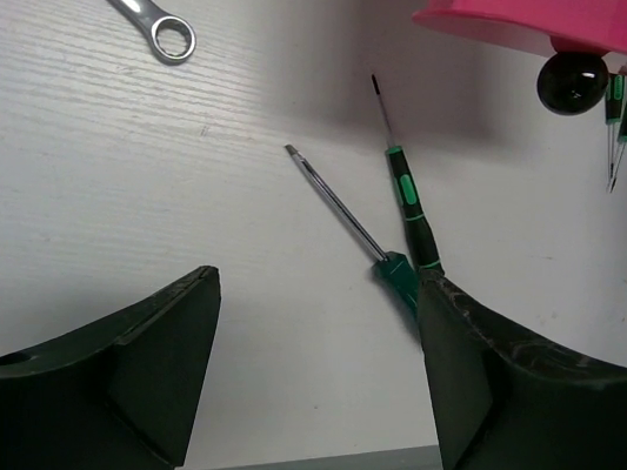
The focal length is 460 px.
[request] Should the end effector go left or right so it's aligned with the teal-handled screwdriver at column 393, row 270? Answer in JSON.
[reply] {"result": "right"}
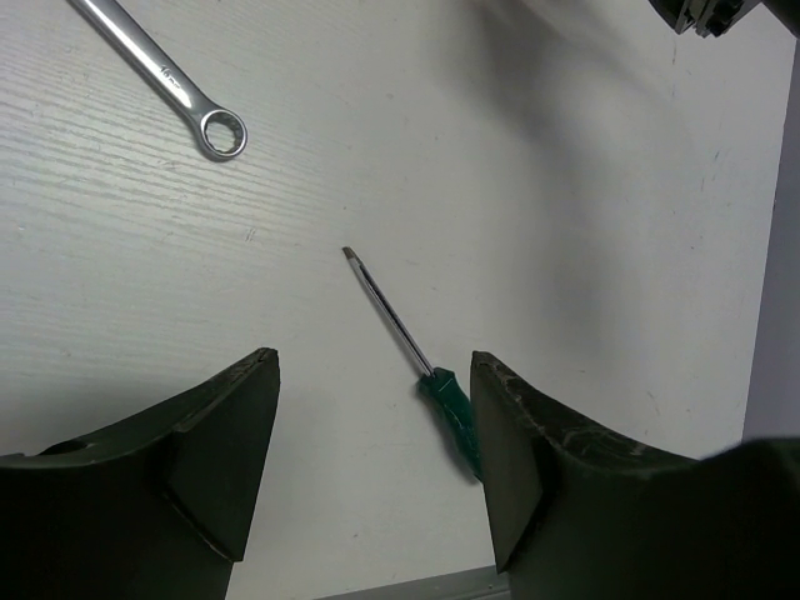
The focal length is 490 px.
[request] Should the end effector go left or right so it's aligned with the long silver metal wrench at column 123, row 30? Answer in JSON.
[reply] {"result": "left"}
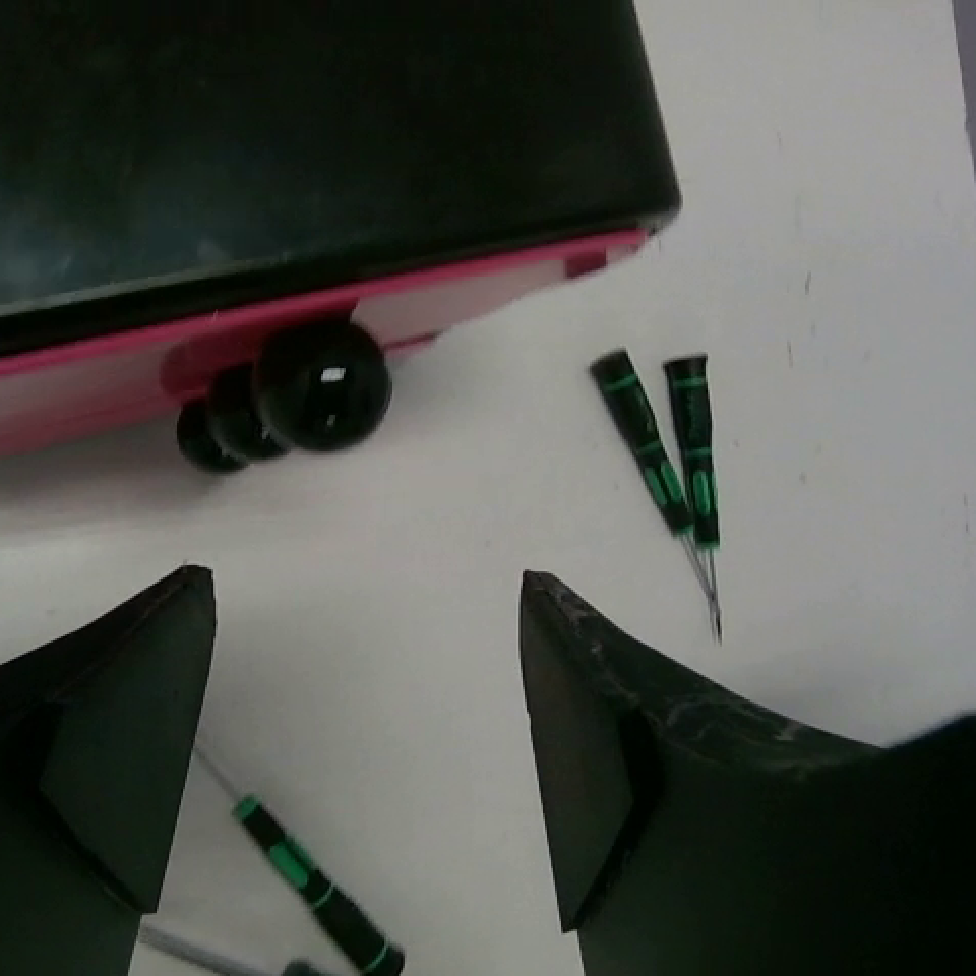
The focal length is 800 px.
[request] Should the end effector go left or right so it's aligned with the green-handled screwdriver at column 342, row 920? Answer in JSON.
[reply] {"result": "left"}
